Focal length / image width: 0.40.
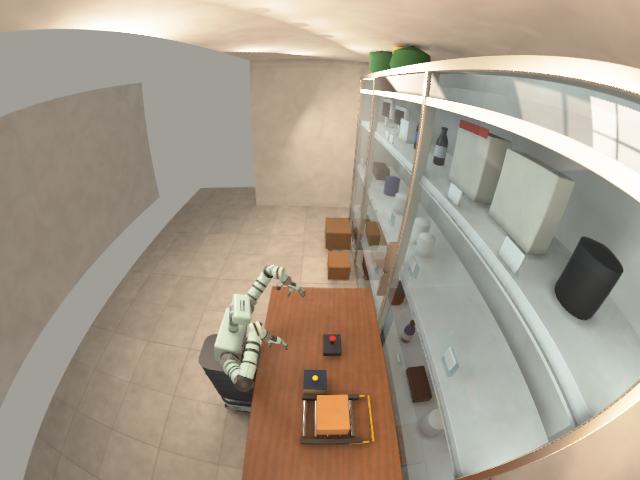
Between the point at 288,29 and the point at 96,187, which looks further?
the point at 96,187

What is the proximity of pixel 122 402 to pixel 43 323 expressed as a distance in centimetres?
222.3

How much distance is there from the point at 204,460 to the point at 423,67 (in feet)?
10.869

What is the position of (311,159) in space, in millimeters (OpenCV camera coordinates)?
(-166, -1572, 4874)

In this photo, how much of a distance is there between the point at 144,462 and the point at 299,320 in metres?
2.072

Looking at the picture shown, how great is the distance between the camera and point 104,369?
1.983 metres

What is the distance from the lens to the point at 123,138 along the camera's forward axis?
4.040 meters

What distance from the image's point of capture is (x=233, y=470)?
145.9 centimetres

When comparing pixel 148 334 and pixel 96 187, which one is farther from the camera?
pixel 96 187

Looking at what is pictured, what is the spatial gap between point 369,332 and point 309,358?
0.515m

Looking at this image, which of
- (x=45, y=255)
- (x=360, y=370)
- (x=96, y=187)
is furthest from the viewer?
(x=96, y=187)

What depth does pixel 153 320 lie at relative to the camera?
2.716 metres

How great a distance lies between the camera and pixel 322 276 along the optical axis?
3616 mm

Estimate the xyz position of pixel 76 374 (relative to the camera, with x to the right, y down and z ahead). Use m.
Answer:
(-2.921, 1.613, 1.793)

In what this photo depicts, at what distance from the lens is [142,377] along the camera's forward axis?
80.56 inches

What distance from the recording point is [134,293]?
3.048 meters

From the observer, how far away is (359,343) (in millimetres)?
1805

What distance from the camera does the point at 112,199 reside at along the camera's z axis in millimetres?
3979

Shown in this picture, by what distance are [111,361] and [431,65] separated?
157.17 inches

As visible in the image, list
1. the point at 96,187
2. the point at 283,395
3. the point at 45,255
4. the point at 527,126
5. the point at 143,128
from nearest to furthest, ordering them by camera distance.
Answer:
the point at 527,126 → the point at 283,395 → the point at 45,255 → the point at 96,187 → the point at 143,128

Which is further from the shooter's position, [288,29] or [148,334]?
[148,334]

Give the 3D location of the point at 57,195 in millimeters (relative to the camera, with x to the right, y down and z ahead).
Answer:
(-4151, -704, 2520)

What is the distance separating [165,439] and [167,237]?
142.25 inches
